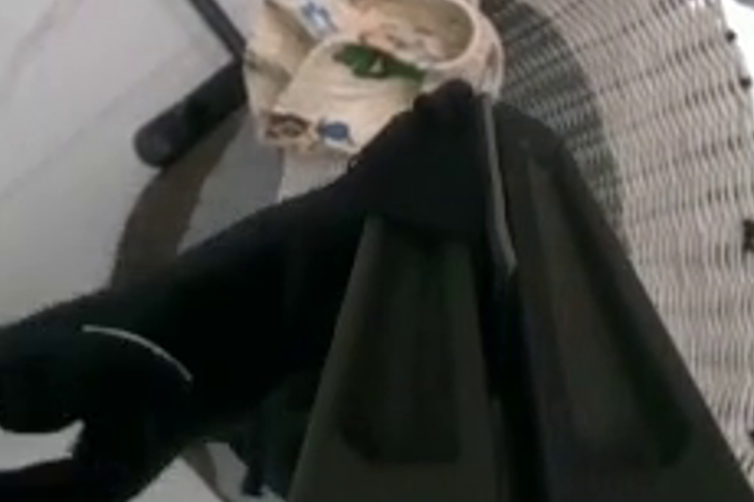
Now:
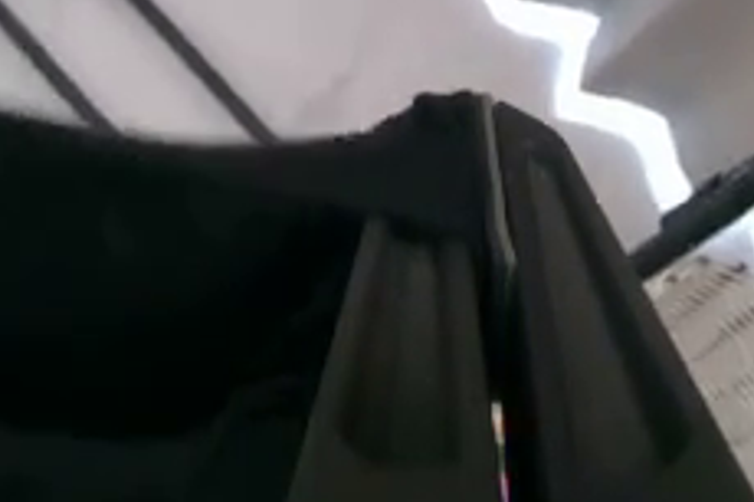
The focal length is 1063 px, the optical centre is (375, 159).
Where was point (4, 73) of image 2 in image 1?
out of view
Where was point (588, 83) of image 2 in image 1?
out of view
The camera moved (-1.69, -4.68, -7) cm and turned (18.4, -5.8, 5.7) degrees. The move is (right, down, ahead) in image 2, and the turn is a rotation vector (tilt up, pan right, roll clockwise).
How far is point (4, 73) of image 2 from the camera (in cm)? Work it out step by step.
Same point in image 1: out of view, so can't triangulate
Depth ≈ 110.5 cm
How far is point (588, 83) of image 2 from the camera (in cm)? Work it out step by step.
Same point in image 1: out of view, so can't triangulate
Depth ≈ 139.2 cm
